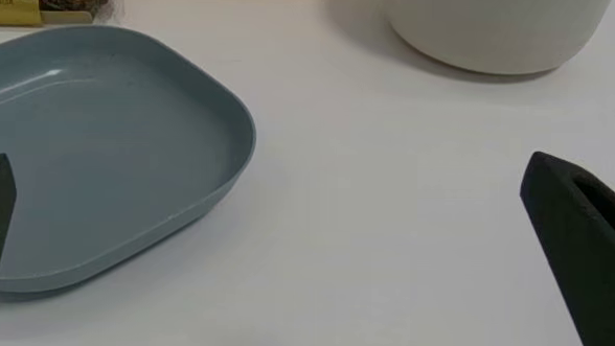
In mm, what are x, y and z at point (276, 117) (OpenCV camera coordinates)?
(-15, -25, 306)

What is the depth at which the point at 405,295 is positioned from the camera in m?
0.234

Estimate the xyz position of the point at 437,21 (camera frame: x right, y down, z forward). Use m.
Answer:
(0.059, -0.070, 0.328)

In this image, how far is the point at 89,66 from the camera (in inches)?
12.11

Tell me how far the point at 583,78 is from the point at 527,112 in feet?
0.160

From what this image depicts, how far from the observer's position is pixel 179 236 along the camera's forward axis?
0.243 metres

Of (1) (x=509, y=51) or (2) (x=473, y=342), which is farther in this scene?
(1) (x=509, y=51)

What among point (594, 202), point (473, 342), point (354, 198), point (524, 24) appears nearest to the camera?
point (594, 202)

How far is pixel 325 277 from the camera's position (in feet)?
0.774

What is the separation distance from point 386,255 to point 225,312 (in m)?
0.064

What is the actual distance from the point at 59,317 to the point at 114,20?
0.194 metres

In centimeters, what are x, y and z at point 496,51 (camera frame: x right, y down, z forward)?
(8.6, -5.6, 32.7)

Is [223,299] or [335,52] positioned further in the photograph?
[335,52]

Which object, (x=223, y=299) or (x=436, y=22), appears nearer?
(x=223, y=299)

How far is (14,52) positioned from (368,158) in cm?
16.4

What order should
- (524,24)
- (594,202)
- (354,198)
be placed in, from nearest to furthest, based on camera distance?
(594,202)
(354,198)
(524,24)

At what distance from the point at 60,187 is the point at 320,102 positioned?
126mm

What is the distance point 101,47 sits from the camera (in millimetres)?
308

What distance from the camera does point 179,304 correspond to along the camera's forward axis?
21.9 centimetres

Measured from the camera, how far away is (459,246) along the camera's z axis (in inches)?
10.05

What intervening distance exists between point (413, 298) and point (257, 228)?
61 millimetres

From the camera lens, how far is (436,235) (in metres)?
0.258

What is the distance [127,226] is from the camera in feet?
0.795
